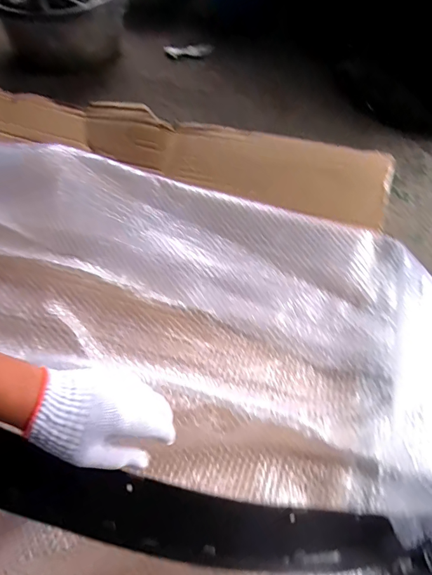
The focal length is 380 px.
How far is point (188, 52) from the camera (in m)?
1.005
